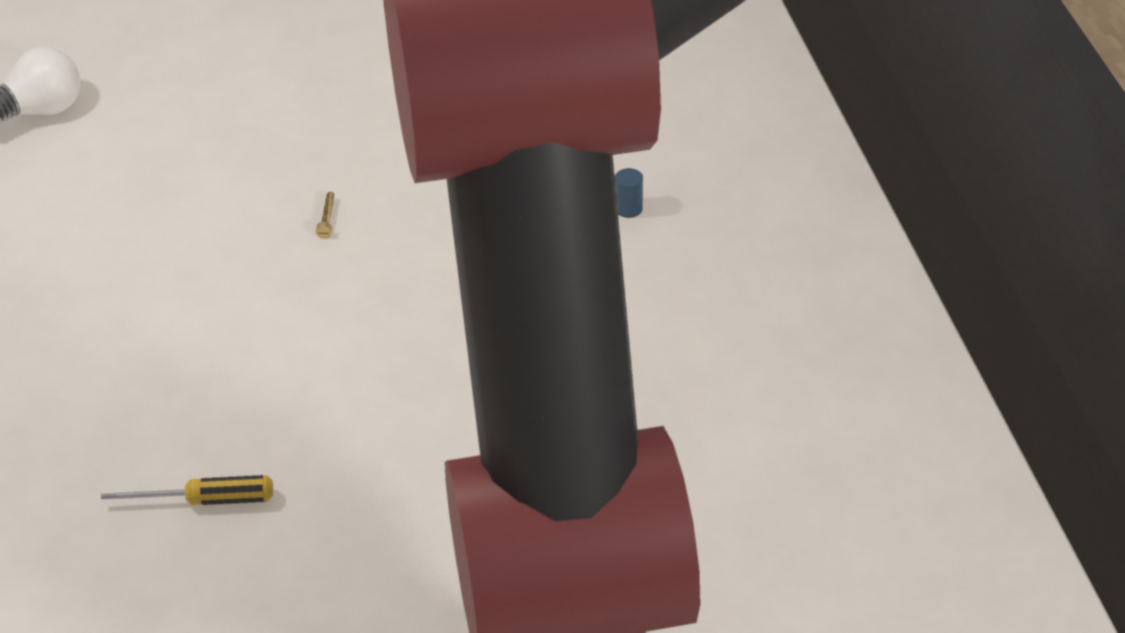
Estimate depth: the cylinder at x=629, y=192. Report lengths in feet. A rough figure will do. Just the number.
5
Estimate depth: the bolt at x=325, y=224. Report lengths in feet. A rough figure will do. Just the number.
5
Estimate depth: the screwdriver at x=213, y=491. Report lengths in feet. A rough figure will do. Just the number.
4
Estimate depth: point x=444, y=186. Report lengths in feet. A rough figure will do. Just the number.
5
